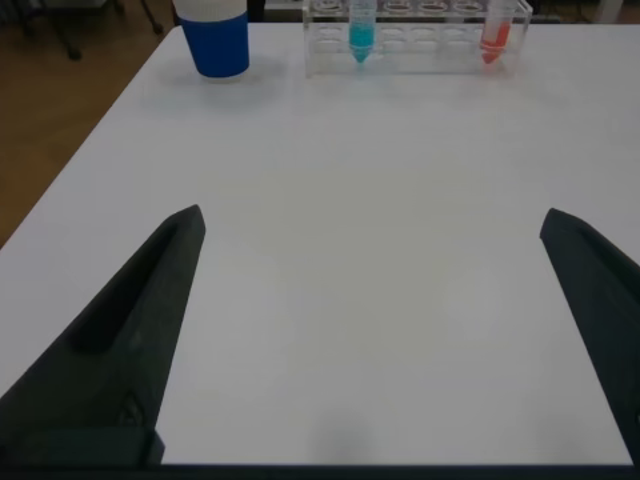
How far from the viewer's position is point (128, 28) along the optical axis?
8.387ft

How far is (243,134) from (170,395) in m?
0.253

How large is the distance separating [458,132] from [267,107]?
0.192 metres

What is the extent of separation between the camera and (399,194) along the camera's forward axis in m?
0.345

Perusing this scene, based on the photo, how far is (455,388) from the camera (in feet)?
0.759

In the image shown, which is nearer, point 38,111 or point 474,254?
point 474,254

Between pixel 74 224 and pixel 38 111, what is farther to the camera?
pixel 38 111

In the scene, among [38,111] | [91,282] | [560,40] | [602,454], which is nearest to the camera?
[602,454]

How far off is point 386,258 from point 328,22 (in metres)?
0.331

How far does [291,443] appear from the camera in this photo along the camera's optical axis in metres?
0.216

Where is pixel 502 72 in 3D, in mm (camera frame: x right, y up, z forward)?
(212, 194, 488)

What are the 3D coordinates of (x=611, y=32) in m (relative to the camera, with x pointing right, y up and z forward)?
(0.396, 0.282, 0.561)

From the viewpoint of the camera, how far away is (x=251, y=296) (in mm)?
278

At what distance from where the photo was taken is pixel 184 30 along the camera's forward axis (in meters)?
0.452

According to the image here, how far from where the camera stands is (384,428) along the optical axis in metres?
0.218

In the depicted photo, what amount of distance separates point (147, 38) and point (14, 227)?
5.005 feet

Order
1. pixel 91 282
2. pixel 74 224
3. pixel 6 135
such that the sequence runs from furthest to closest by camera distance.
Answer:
pixel 6 135 → pixel 74 224 → pixel 91 282

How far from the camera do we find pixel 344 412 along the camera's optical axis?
22.5 cm

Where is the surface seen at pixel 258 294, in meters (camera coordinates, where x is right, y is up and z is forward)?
(-0.039, -0.035, 0.280)

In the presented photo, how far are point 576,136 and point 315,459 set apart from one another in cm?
37.0

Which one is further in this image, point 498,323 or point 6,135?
point 6,135

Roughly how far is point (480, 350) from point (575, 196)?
0.571ft

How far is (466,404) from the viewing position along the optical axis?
8.87 inches
